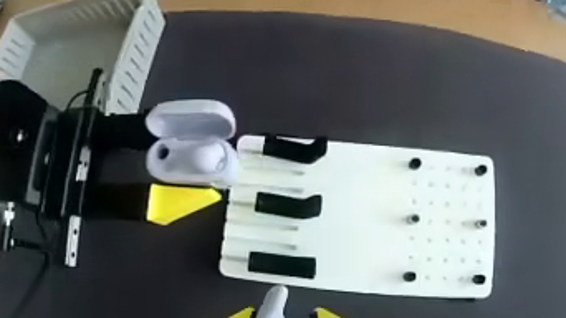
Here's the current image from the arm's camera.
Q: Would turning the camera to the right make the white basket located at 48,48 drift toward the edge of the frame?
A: yes
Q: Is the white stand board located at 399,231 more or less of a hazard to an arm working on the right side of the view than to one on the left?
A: more
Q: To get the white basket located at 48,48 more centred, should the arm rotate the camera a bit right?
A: no
